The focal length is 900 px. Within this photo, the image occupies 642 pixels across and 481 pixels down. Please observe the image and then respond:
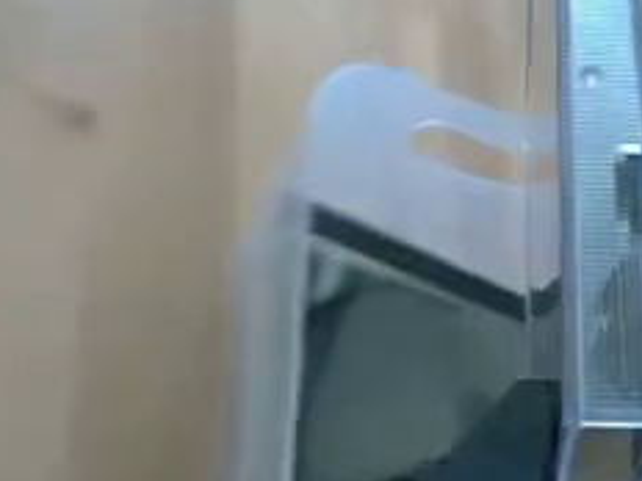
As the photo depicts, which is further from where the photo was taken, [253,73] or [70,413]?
[253,73]

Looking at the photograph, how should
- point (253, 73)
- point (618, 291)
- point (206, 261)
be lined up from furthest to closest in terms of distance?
point (253, 73), point (206, 261), point (618, 291)

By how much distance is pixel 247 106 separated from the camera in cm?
34.3

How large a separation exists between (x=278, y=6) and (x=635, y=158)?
0.29m

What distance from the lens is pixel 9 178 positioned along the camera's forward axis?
29.2 centimetres

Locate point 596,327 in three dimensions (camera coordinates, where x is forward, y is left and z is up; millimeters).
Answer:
(88, -28, -9)

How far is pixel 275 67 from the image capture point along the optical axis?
1.169 ft

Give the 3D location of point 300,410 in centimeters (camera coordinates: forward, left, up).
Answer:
(23.3, 0.5, -4.4)

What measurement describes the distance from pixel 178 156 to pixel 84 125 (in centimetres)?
3.1

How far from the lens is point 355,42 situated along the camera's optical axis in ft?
1.25

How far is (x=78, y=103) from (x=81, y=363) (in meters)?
0.09

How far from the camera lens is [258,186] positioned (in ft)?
1.08

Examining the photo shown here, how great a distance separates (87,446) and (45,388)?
2.0 centimetres

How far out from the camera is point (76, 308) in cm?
28.3

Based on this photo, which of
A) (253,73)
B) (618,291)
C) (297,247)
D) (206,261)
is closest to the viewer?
(618,291)

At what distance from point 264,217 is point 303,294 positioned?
8.1 centimetres

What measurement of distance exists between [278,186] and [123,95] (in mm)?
60

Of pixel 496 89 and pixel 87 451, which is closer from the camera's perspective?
pixel 87 451

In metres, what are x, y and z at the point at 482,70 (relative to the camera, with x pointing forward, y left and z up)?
(0.410, -0.075, 0.079)

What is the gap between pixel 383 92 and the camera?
277 millimetres

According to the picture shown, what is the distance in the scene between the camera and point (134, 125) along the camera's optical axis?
0.32m

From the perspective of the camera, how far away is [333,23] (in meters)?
0.38
